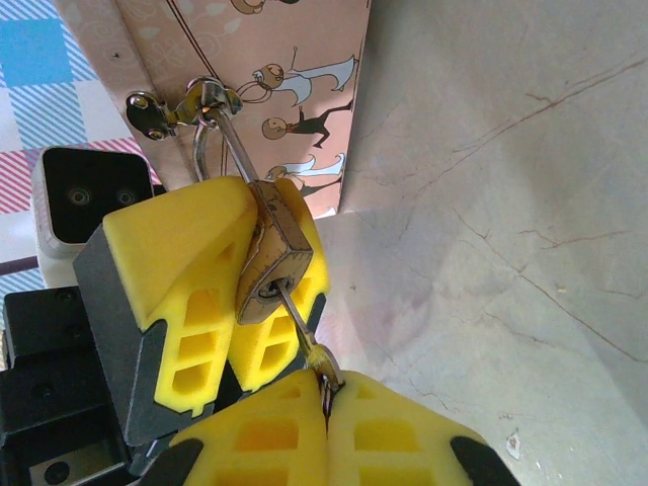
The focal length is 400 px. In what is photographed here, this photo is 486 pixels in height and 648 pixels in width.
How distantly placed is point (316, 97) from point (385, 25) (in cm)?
3.5

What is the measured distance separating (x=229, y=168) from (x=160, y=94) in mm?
44

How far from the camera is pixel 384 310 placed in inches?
7.82

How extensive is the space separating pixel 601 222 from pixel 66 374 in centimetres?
14.7

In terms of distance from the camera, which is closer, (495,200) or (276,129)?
(495,200)

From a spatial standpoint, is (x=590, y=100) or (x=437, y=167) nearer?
(x=590, y=100)

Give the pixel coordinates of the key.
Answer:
(305,335)

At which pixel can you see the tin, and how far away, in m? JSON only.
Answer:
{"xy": [295, 82], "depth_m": 0.143}

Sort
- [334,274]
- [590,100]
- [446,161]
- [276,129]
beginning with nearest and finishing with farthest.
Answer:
[590,100] < [446,161] < [276,129] < [334,274]

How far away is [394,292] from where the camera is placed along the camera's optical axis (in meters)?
0.181

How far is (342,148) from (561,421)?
5.27 inches

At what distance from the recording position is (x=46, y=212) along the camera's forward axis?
0.484ft

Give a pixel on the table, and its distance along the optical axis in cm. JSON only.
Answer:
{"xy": [506, 254], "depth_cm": 10.1}

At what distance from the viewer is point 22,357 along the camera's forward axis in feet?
0.385

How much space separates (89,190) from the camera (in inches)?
6.27

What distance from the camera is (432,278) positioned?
142mm

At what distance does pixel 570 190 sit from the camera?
79 millimetres

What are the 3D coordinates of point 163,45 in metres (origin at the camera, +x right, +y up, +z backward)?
(-0.046, 0.059, -0.116)

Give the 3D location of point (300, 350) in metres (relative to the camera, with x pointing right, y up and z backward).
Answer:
(-0.006, -0.036, -0.133)

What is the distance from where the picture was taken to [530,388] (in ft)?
0.334
